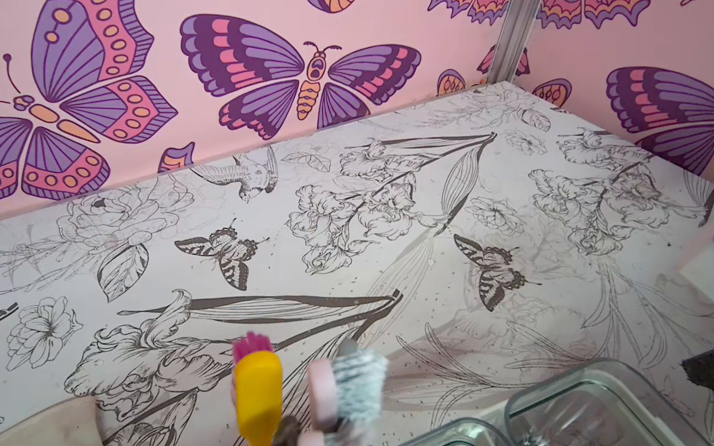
closer one (the yellow toothbrush at (x=259, y=391), the spot at pixel (x=36, y=35)): the yellow toothbrush at (x=259, y=391)
point-to-point distance the yellow toothbrush at (x=259, y=391)–the spot at pixel (x=441, y=120): 556 mm
nearer of the spot at pixel (x=21, y=271) and the pink toothbrush at (x=322, y=391): the pink toothbrush at (x=322, y=391)
